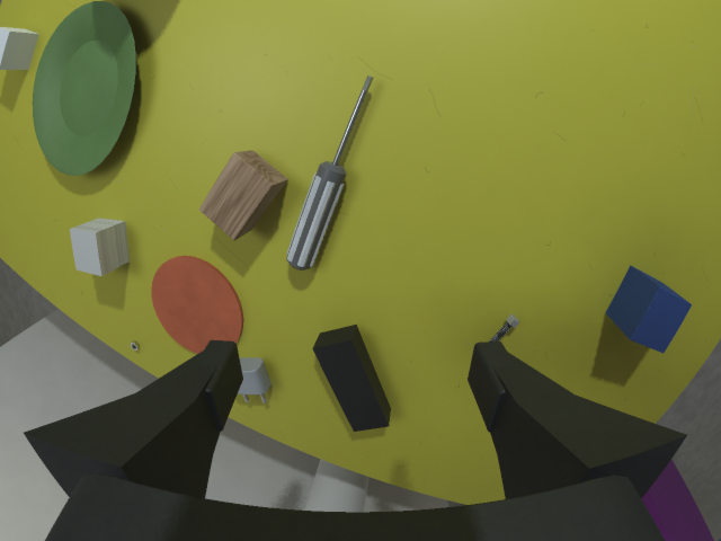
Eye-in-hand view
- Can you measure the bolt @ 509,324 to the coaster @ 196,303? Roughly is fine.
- 26 centimetres
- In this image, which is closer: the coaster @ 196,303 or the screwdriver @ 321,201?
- the screwdriver
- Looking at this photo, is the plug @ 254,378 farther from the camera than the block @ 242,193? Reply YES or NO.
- YES
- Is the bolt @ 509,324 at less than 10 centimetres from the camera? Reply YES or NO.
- NO
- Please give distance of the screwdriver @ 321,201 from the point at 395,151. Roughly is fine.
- 6 centimetres
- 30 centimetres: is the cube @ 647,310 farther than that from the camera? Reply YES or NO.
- NO
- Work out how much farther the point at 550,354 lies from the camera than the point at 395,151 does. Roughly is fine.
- 4 centimetres
